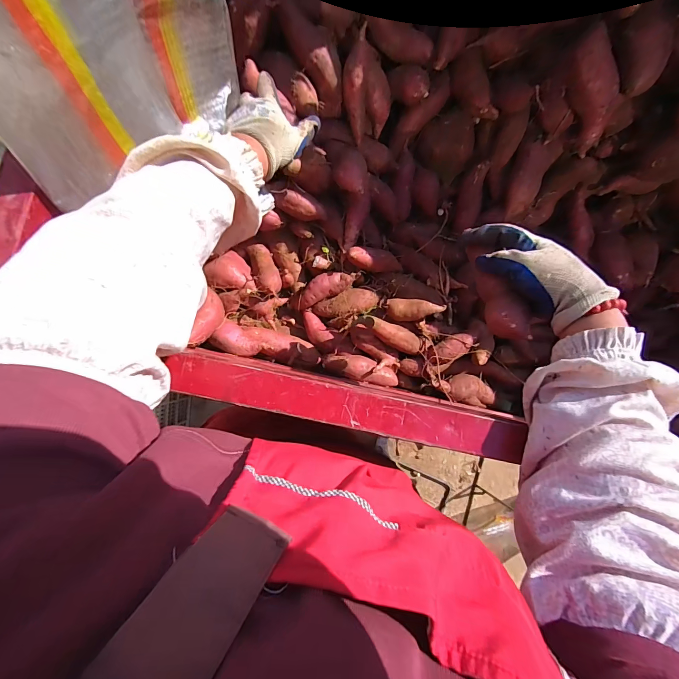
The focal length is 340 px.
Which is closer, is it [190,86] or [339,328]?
[190,86]

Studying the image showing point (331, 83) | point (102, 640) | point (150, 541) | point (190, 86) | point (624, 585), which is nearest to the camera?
point (102, 640)

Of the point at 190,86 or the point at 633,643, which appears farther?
the point at 190,86

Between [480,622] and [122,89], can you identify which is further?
[122,89]

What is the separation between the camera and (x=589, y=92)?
486 mm

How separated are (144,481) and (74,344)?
81mm

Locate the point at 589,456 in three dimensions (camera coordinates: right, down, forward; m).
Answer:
(0.199, 0.093, 0.268)

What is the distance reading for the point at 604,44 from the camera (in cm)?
46.7

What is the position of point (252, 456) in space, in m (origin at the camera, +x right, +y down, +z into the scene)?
(-0.057, 0.078, 0.222)

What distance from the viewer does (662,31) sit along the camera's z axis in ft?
1.468

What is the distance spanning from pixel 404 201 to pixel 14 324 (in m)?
0.606

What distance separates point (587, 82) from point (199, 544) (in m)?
0.700

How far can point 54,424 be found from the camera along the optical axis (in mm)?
147

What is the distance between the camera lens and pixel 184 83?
16.26 inches

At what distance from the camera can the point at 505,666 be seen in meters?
0.161

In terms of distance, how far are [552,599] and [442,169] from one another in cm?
64.1

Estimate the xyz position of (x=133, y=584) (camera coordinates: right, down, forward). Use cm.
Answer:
(-7.6, 9.1, 12.4)

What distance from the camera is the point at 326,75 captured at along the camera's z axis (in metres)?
0.519

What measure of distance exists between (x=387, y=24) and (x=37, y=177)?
534 millimetres

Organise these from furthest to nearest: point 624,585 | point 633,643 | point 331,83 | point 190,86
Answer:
point 331,83 → point 190,86 → point 624,585 → point 633,643

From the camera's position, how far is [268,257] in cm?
63.6

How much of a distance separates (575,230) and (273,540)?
0.719 meters

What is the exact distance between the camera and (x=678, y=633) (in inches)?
8.10
